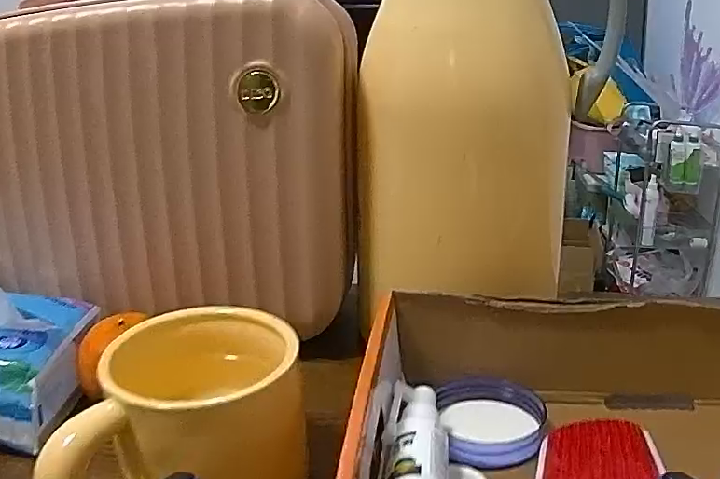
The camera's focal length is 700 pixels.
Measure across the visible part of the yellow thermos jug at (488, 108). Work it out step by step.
Actual size ≈ 13.0 cm
Edges: (360, 94), (568, 118)
Size in pixels = sqrt((568 - 360)^2 + (118 - 94)^2) = 209 px
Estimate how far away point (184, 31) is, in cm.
36.2
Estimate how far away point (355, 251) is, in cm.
46.2
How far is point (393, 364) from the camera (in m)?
0.37
